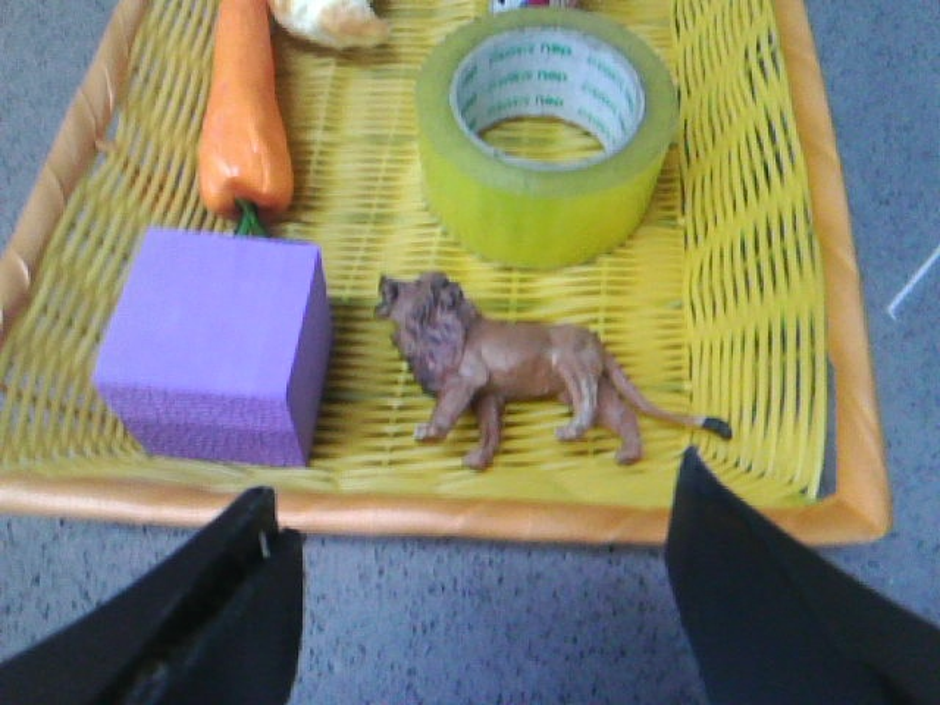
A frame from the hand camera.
**Question:** If a laser dot intended for the purple sponge at pixel <210, 370> fell on the tape at pixel <539, 62>, would the dot be off to the right or left of where it should be?
**Answer:** Right.

**Question:** Discarding the one that sits higher in the picture, which of the purple sponge at pixel <210, 370> or the tape at pixel <539, 62> is kept?
**Answer:** The purple sponge.

**Question:** If you scatter-plot the objects' pixel coordinates on matplotlib's default y-up axes without inverting them, which of the purple sponge at pixel <210, 370> or the tape at pixel <539, 62> is plotted higher?
**Answer:** The purple sponge.

**Question:** After img = np.flipud(img), which side of the purple sponge at pixel <210, 370> is the tape at pixel <539, 62> on, right or left?
**Answer:** Right.

